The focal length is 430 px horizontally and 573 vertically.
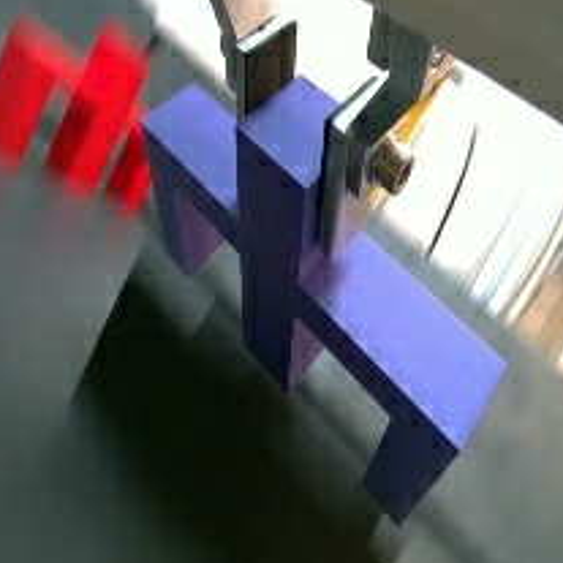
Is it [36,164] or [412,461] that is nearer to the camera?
[412,461]

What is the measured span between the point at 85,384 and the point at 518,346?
0.413 m

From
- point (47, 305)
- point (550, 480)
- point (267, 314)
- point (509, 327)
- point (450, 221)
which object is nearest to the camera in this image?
point (267, 314)

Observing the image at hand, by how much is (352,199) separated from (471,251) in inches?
19.06

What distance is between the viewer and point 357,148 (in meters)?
0.108

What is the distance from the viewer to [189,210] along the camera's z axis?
0.645ft

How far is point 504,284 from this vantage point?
0.527 m

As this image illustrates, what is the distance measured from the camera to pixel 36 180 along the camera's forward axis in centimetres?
30.7

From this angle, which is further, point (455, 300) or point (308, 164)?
point (455, 300)

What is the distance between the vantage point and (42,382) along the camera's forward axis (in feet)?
0.524

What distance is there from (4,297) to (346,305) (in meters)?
0.148

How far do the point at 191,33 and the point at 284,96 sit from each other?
0.576m

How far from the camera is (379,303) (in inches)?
5.73

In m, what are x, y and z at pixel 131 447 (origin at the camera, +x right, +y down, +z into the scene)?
(-0.058, 0.048, 0.163)

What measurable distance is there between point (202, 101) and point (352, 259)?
91mm

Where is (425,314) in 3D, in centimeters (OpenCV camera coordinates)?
(4.8, 0.8, 14.4)

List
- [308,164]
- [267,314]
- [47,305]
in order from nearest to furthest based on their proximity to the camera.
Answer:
[308,164] < [267,314] < [47,305]

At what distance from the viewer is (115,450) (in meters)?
0.160

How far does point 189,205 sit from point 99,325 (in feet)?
0.236

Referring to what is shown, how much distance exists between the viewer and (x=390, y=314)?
14.4cm

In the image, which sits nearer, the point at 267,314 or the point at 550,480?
the point at 267,314

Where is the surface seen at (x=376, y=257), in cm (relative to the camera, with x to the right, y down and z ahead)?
(3.4, -0.7, 15.4)

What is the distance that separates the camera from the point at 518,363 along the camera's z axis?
16.65 inches
